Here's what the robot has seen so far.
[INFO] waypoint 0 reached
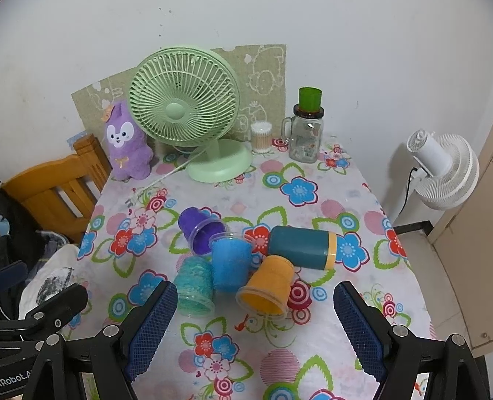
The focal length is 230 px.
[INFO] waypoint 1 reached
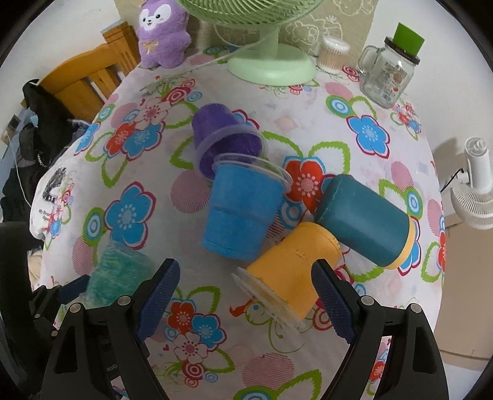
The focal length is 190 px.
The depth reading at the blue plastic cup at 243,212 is 0.148 m.
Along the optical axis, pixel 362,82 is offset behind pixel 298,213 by 0.076 m.
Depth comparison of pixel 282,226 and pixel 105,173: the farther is pixel 105,173.
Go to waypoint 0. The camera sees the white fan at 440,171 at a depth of 0.529 m.
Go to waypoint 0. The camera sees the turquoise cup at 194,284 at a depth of 0.296 m.
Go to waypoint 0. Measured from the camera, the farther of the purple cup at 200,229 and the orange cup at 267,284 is the purple cup.
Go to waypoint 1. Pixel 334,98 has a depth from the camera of 0.260 m.
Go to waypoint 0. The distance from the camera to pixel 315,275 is 0.351 m.
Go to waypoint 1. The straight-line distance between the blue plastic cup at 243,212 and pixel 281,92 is 0.237 m.
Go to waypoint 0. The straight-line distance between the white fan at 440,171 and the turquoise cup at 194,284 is 0.772 m.
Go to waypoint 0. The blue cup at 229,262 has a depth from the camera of 0.325 m.
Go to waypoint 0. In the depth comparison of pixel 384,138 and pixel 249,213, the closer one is pixel 249,213.
